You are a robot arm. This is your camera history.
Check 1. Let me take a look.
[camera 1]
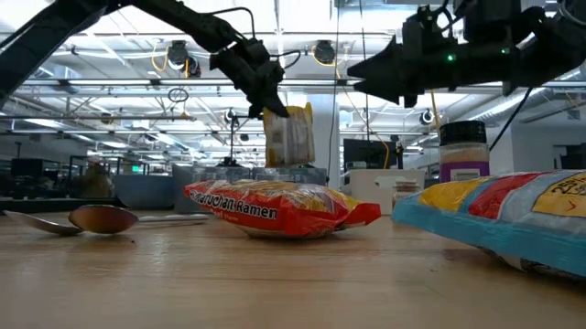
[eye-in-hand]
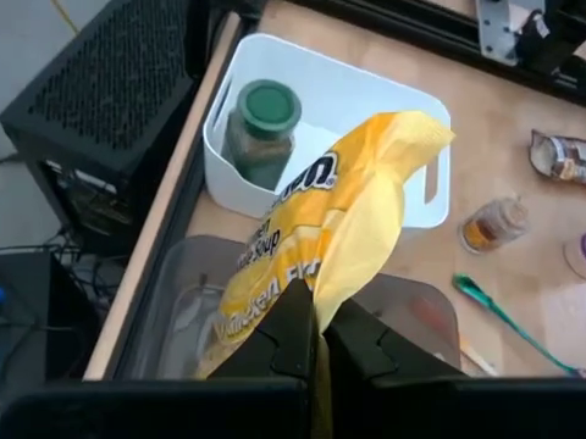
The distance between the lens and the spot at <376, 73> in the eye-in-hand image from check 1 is 48 centimeters.
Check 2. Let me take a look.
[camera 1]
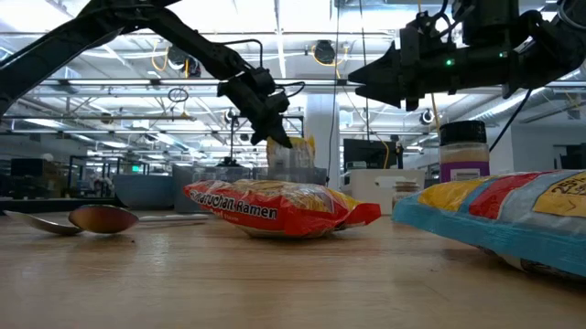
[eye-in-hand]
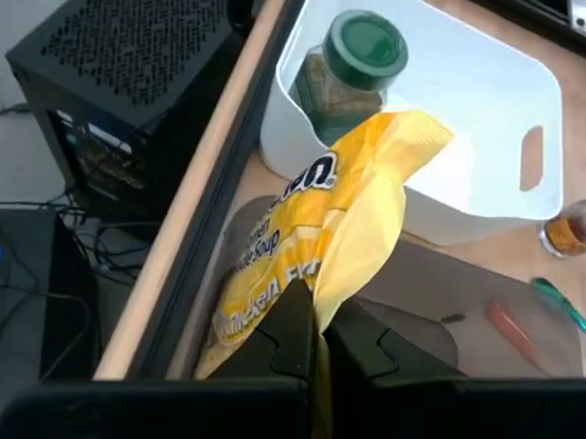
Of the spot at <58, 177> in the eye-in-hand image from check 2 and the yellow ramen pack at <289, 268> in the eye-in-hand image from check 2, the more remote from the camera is the spot at <58, 177> in the eye-in-hand image from check 2.
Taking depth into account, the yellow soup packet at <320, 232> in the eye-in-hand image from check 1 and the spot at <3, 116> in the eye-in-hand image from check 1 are 73 centimeters apart.
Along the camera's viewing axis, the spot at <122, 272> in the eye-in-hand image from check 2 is 98 centimeters out.
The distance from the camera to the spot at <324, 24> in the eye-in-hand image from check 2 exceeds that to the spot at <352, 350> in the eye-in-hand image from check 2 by 23 centimeters.
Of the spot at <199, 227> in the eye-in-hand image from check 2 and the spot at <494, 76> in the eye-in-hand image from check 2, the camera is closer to the spot at <199, 227> in the eye-in-hand image from check 2.
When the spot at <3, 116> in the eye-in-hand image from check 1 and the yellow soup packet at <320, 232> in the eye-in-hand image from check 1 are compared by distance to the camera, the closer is the yellow soup packet at <320, 232> in the eye-in-hand image from check 1.
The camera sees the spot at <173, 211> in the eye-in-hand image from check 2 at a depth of 25 centimeters.
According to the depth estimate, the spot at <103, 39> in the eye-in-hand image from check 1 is 73 centimeters from the camera.
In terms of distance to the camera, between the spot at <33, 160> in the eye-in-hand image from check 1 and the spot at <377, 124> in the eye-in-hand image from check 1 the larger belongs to the spot at <33, 160> in the eye-in-hand image from check 1.
